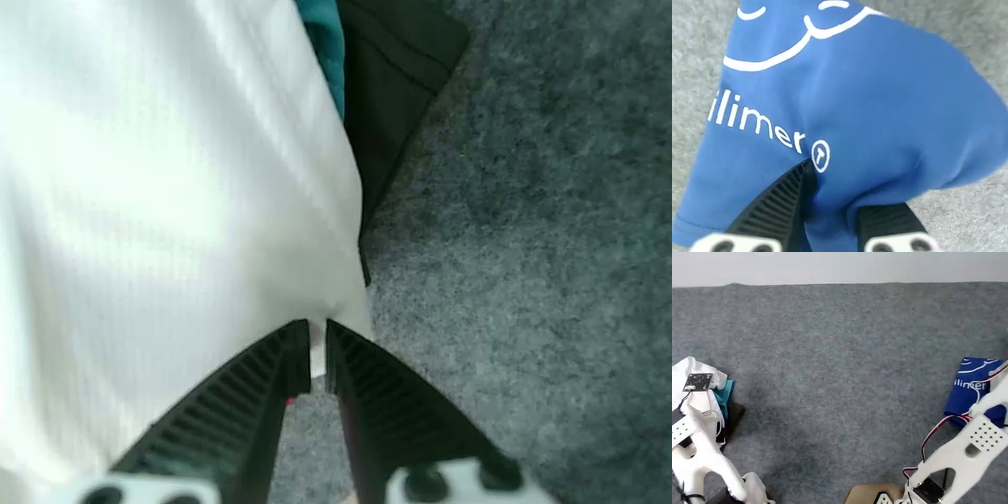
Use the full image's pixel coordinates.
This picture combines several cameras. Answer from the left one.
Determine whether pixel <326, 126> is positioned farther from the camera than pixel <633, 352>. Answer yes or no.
no
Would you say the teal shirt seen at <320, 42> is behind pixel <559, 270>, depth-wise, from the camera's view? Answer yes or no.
no
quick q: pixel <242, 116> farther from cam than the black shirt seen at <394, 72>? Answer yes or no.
no
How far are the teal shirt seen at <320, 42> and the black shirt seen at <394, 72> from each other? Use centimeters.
2.3
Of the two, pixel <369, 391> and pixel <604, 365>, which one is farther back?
pixel <604, 365>
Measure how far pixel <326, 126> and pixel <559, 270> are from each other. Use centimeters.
9.1
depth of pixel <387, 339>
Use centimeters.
16.1
